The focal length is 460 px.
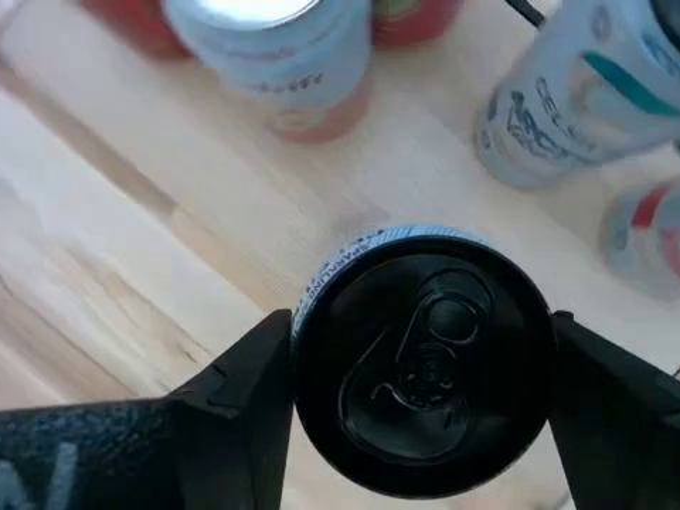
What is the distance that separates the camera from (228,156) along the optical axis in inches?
10.02

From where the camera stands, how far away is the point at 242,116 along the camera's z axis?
25.3 centimetres

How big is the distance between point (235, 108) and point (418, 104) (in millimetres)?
98

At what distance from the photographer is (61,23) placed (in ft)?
0.867

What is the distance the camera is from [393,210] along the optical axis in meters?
0.243

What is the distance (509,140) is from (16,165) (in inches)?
12.29

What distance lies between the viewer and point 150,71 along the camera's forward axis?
0.259 m

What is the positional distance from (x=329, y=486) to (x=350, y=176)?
20.0 cm

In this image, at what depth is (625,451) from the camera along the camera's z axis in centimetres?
6.9

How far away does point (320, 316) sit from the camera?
9.2 cm

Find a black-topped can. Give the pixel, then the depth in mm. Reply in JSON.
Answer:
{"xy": [421, 371], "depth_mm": 90}

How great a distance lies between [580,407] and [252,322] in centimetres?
24.3

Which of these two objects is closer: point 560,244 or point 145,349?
point 560,244

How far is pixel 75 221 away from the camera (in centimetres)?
31.5

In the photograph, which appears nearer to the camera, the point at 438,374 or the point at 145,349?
the point at 438,374

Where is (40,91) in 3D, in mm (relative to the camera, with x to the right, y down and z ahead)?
(-194, -107, 316)

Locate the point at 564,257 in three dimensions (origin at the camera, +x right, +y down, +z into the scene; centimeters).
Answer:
(11.9, 0.1, 23.2)

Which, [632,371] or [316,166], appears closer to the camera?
[632,371]
